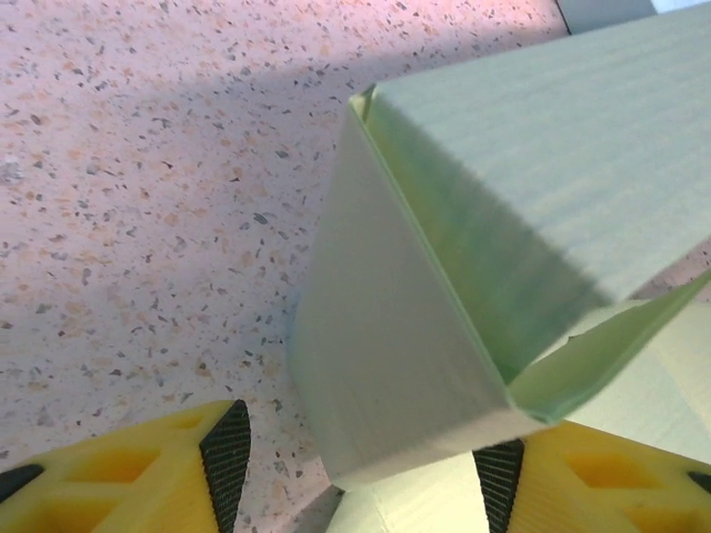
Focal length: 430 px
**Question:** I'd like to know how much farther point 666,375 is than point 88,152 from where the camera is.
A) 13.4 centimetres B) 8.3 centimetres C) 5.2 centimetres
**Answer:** C) 5.2 centimetres

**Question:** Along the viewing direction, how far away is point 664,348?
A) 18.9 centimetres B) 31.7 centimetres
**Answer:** A) 18.9 centimetres

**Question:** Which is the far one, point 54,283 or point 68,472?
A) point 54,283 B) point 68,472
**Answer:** A) point 54,283

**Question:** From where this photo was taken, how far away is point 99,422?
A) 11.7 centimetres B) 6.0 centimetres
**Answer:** A) 11.7 centimetres

